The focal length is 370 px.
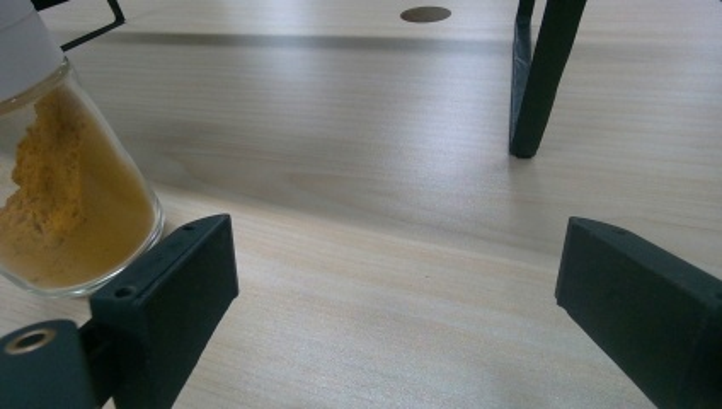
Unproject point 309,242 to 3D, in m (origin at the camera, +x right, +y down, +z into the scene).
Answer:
(-0.012, 0.009, 0.083)

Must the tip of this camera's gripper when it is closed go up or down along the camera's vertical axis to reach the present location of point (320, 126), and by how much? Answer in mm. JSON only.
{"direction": "up", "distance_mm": 31}

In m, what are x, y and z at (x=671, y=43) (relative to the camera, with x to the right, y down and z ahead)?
(0.117, -0.060, 0.138)

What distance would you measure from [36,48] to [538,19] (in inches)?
7.07

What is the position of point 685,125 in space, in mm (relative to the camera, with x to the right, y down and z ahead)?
(91, -22, 103)

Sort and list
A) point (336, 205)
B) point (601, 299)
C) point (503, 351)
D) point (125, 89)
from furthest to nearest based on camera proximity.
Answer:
point (125, 89)
point (336, 205)
point (503, 351)
point (601, 299)

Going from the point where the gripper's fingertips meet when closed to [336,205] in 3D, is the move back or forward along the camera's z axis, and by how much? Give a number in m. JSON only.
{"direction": "back", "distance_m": 0.021}

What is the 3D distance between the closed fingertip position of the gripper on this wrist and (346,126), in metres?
0.033

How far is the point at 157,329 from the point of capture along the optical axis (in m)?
0.033

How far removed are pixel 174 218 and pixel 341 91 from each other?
7.2cm

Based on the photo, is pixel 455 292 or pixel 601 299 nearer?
pixel 601 299

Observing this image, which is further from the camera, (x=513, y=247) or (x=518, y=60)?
(x=518, y=60)

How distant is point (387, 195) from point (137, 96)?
11.2 cm

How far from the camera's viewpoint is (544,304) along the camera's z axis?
6.8 centimetres

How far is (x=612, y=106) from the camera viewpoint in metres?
0.112

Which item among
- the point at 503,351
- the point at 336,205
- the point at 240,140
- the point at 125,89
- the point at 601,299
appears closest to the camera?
the point at 601,299

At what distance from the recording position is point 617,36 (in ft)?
0.481

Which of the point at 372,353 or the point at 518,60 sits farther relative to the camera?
the point at 518,60

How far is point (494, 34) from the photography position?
0.516 ft

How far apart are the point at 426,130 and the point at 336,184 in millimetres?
34

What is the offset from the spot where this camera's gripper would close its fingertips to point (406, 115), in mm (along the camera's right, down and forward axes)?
(6, -35, 5)

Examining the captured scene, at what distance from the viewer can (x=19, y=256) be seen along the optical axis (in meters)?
0.065

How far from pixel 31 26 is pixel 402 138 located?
3.23 inches

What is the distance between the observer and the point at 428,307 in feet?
0.229

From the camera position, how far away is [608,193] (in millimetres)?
87

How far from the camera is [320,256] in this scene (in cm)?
8.0
